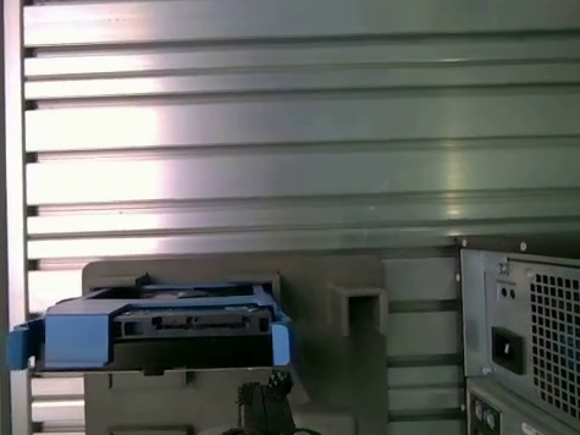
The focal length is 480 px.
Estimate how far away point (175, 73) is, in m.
0.359
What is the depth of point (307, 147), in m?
0.357
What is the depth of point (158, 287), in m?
0.330
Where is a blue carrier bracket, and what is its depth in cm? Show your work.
Pixel: (144, 328)
Endpoints: (11, 332), (291, 324)
Span in the image = √((291 − 11)² + (332 − 324)²) = 280 px
True span ≈ 11.2 cm
Depth = focal length × true span / span in the image = 480 × 11.2 / 280 = 19.2 cm
